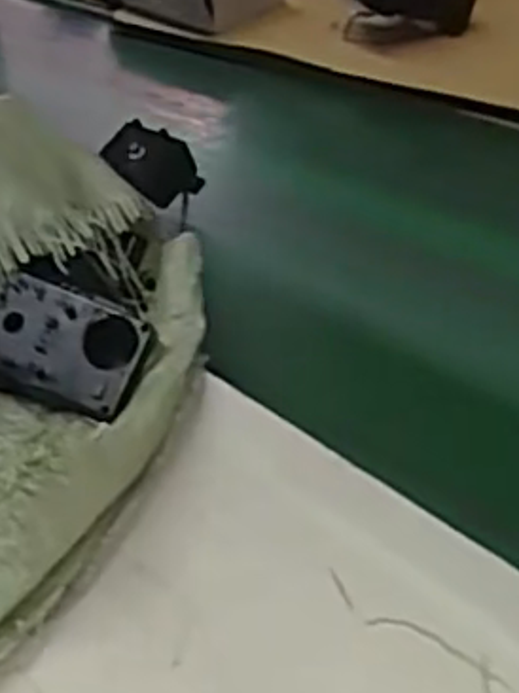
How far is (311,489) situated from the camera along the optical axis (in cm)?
55.5

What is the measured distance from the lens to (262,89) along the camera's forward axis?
3.222ft

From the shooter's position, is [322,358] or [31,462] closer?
[31,462]

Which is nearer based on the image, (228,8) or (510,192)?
(510,192)

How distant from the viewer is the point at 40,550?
0.490 metres

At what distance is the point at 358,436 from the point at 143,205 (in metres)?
0.198

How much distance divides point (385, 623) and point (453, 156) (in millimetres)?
466

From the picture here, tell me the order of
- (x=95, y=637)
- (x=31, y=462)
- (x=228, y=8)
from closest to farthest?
(x=95, y=637) < (x=31, y=462) < (x=228, y=8)

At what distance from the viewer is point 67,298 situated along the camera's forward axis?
0.617 meters

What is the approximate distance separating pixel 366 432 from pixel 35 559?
0.756 ft

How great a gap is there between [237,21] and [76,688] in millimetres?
728

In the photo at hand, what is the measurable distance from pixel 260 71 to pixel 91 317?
478 millimetres

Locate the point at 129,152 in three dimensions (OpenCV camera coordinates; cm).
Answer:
(-9.4, -14.2, 78.1)

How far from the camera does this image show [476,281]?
715mm

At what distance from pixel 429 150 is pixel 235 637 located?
0.494 meters

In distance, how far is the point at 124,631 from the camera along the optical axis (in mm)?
505

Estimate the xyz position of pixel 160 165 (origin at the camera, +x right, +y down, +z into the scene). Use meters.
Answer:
(-0.071, -0.130, 0.774)

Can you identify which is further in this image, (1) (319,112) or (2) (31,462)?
(1) (319,112)

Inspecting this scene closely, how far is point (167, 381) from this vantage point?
598 millimetres

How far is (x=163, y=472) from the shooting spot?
57.4 centimetres

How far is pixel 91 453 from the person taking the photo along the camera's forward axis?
1.712 feet

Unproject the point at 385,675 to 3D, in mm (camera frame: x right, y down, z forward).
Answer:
(55, 145, 495)

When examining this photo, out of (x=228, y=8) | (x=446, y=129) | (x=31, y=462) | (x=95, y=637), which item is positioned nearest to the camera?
(x=95, y=637)
